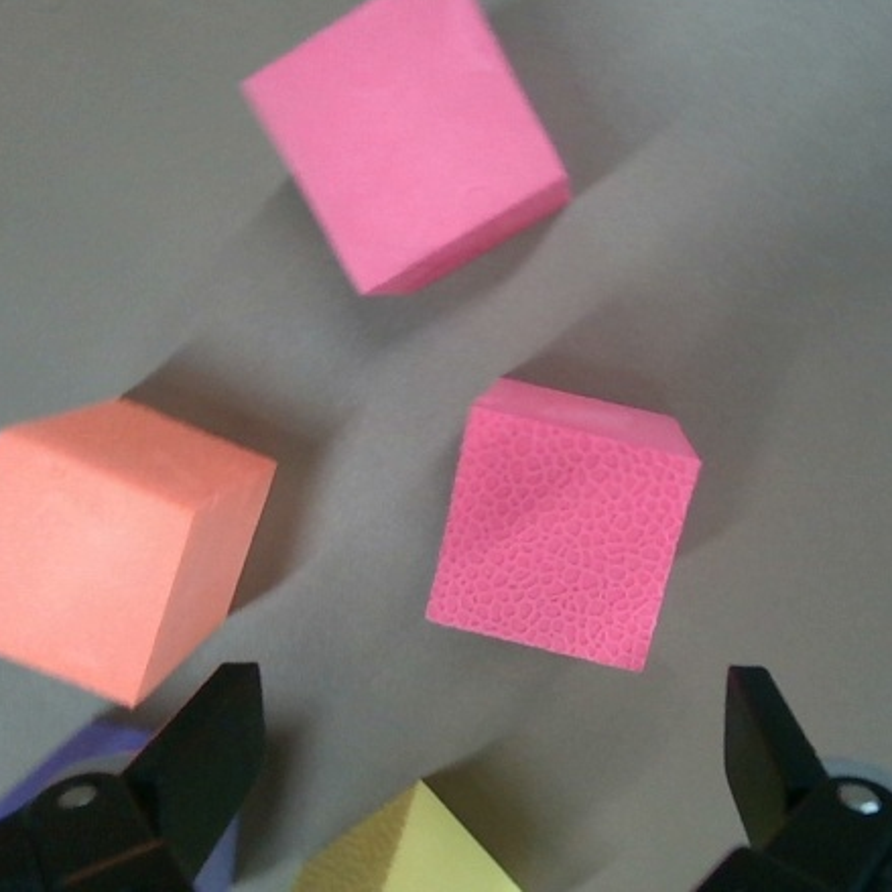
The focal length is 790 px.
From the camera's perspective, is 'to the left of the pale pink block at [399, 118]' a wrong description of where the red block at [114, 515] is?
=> no
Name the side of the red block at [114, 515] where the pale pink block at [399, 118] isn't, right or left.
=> left
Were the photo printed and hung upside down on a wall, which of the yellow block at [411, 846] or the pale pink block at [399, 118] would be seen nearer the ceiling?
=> the yellow block
